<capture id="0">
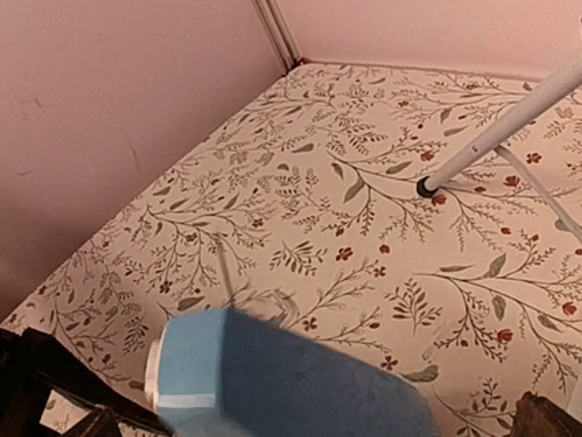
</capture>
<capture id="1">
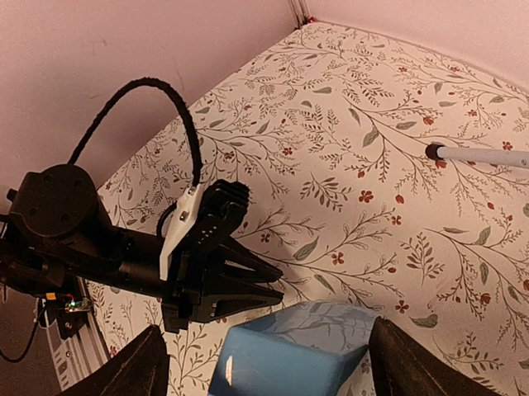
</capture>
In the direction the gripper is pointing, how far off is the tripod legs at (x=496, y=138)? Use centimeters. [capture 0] 19.4 centimetres forward.
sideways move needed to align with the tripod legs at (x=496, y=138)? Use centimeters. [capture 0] Something like 11.0 centimetres right.
